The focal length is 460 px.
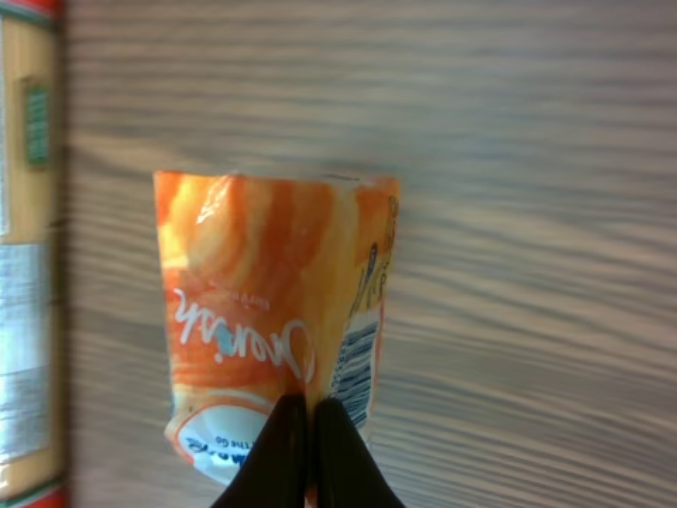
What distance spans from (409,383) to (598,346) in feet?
0.234

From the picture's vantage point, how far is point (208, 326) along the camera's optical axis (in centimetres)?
9.7

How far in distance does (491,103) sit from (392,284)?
7.5 centimetres

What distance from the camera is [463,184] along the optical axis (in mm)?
172

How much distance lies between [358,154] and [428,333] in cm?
7.3

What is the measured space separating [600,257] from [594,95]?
5.8cm

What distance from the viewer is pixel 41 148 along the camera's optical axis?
0.163 m

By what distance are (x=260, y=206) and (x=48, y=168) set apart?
0.125 m

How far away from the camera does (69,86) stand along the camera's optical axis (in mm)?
177

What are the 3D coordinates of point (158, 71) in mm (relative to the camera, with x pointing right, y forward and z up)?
(-71, 175, 72)

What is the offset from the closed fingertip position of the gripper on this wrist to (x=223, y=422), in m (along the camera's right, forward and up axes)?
(-0.020, 0.005, -0.003)

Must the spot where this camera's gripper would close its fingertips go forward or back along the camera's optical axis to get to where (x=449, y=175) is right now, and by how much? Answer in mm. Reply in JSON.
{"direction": "forward", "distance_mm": 77}

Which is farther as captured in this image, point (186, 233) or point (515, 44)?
point (515, 44)

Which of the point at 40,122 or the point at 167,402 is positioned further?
the point at 167,402

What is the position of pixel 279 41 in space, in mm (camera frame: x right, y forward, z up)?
(-22, 171, 80)

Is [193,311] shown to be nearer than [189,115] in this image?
Yes

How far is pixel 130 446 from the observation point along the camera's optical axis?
7.48 inches

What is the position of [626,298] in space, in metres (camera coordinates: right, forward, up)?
(0.106, 0.172, -0.016)

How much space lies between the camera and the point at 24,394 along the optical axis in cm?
16.5

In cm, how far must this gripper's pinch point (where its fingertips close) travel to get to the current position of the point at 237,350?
2.2

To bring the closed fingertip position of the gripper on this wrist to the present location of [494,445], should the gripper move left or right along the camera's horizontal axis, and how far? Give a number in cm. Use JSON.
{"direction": "right", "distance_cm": 6.5}

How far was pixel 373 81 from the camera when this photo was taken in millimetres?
170

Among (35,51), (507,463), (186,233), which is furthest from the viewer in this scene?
(507,463)

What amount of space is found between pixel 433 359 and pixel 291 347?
0.101 metres

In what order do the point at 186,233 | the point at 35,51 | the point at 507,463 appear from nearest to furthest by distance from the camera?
the point at 186,233 < the point at 35,51 < the point at 507,463

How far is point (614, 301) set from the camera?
0.173 meters

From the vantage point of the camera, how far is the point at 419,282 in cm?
17.6
